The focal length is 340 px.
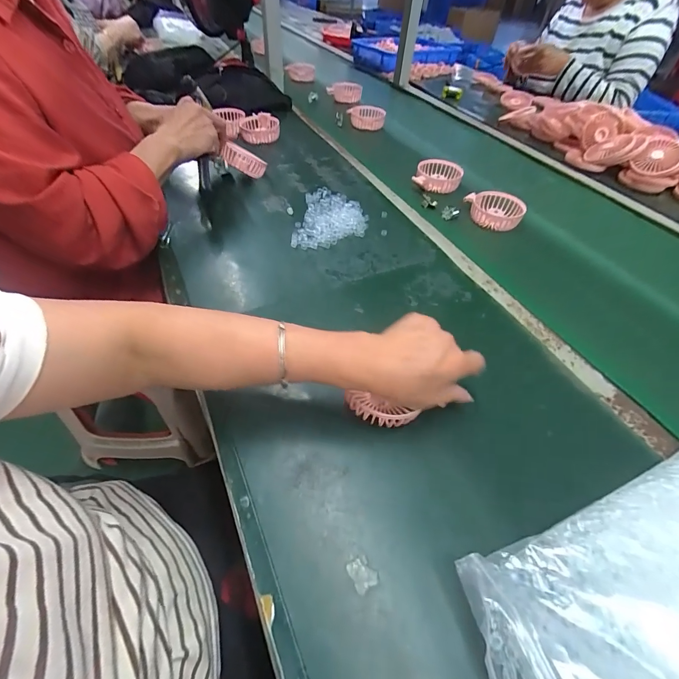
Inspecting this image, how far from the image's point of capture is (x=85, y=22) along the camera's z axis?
1211 millimetres

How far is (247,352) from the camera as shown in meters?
0.29

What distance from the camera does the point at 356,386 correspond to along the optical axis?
0.962 feet

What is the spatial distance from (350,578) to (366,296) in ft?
1.07

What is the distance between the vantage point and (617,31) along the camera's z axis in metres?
1.12

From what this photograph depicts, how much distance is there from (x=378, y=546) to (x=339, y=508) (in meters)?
0.04

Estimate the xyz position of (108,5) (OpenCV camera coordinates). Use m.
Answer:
(-1.281, -1.848, 1.913)

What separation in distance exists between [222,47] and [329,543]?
186.1 cm

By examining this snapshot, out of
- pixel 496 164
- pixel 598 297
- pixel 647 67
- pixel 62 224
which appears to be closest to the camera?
pixel 62 224

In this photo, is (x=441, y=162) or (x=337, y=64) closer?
(x=441, y=162)

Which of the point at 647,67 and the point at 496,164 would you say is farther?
the point at 647,67

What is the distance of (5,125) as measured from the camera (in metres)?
0.35

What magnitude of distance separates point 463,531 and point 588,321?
1.646 feet

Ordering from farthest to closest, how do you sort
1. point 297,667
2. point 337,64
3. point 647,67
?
point 337,64
point 647,67
point 297,667

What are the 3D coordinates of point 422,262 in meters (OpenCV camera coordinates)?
(0.127, -0.118, 0.530)

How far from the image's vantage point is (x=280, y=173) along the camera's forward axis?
71.6 cm

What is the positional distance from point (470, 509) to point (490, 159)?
0.96 metres

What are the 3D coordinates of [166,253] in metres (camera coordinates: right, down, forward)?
(-0.269, -0.133, 0.529)

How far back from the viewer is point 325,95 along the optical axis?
1.06 m

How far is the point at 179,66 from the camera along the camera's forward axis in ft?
3.37

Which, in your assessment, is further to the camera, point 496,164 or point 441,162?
point 496,164

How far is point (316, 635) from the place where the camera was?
244 mm

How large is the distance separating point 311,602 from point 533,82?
1.76 m
